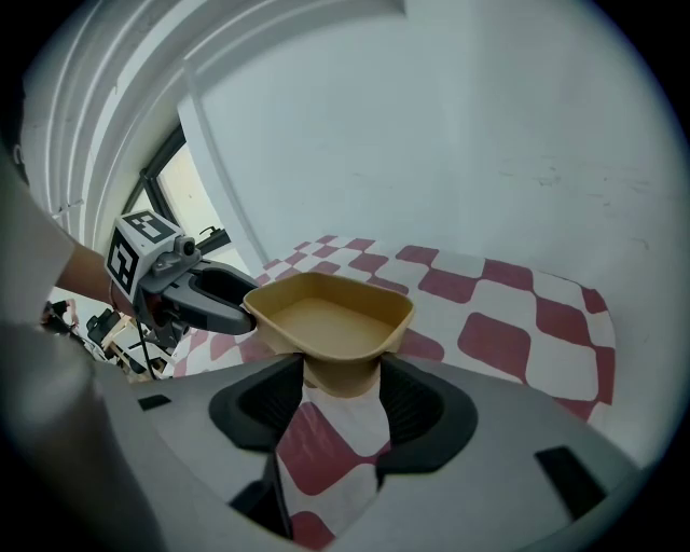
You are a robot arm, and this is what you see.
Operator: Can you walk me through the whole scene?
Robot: Through a round, wide-angle view, a gripper with black fingertips holds a yellowish-tan open container, while a second gray gripper reaches in from the left. Below them is a surface covered in a red and white checked pattern, set against a plain pale wall. A dark-framed window and some clutter are visible in the background on the left.
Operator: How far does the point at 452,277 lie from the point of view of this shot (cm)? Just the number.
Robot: 24.4
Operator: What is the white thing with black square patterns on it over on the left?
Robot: It is a block-like mount with printed square markers, attached to a second gripper.
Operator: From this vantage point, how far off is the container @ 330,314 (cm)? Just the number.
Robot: 15.9
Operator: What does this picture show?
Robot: It shows two grippers at a tan, open-topped container above a red and white checked surface next to a pale wall.
